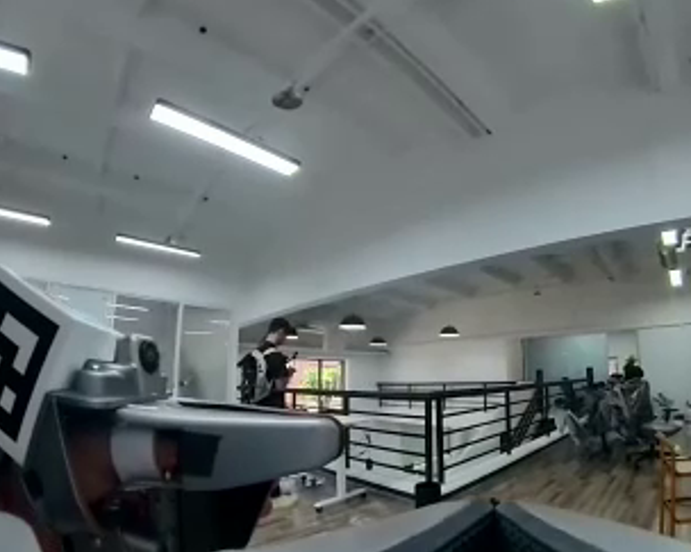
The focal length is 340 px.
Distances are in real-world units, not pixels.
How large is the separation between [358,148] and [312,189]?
1158mm

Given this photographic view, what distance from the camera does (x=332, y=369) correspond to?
20.596 feet

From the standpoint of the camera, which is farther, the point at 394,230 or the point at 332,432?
the point at 394,230

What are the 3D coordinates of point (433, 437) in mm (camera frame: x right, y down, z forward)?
(749, 1539, 3007)

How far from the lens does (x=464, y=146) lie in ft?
10.55

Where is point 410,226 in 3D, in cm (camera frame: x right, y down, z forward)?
(64.4, -52.6, 359.2)

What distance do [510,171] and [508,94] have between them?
689mm

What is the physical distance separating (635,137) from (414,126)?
214.2 cm

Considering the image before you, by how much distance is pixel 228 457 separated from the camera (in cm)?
13.8

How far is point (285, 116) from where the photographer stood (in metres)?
3.69

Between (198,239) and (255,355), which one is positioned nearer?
(255,355)

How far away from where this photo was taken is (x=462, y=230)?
3.00 m

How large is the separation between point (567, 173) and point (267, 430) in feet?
9.34

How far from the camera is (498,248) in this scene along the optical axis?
8.624 ft

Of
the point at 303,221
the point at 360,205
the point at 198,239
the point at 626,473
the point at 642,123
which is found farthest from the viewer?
the point at 198,239

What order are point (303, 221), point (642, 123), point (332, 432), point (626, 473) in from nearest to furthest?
point (332, 432) < point (642, 123) < point (626, 473) < point (303, 221)

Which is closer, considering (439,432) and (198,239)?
(439,432)

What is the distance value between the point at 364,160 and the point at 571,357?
4.56m

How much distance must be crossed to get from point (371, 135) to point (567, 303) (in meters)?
4.28

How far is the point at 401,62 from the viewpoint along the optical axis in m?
2.56

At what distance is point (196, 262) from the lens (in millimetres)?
6298

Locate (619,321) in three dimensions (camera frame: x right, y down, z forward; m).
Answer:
(4.665, 0.684, 4.630)

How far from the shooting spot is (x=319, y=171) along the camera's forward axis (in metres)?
4.57
